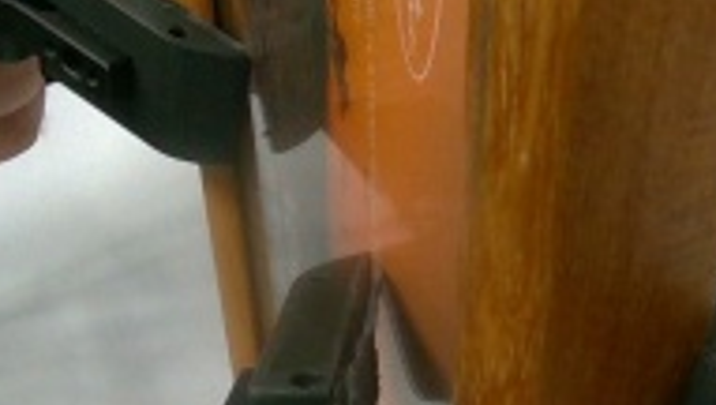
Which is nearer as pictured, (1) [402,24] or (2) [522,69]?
(2) [522,69]

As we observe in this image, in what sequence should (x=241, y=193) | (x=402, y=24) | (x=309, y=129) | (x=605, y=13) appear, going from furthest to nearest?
1. (x=241, y=193)
2. (x=309, y=129)
3. (x=402, y=24)
4. (x=605, y=13)

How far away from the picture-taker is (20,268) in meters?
0.35

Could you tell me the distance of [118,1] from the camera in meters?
0.14

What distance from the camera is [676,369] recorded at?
7.3 centimetres

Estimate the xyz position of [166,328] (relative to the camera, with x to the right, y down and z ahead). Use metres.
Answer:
(-0.068, 0.045, 0.294)

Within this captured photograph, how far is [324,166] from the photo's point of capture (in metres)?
0.11

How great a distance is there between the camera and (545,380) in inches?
2.60

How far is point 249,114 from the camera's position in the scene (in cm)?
15.0

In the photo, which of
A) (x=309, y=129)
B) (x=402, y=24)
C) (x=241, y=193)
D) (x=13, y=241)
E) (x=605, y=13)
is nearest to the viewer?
(x=605, y=13)

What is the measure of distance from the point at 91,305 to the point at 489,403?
274 millimetres

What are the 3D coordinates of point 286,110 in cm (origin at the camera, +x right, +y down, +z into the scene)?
(-1.0, -1.3, 12.3)

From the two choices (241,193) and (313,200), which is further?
(241,193)

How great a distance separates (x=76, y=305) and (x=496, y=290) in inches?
11.24

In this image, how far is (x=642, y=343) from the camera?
0.227 ft

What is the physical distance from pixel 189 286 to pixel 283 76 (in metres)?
0.20

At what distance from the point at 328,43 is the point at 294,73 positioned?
1.7 cm

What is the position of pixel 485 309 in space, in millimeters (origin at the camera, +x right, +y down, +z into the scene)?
(10, 9, 66)

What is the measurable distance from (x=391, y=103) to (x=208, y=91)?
5.0 cm

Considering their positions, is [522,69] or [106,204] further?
[106,204]

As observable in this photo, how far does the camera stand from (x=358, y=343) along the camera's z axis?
8.1cm

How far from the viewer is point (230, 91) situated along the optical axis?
0.417ft
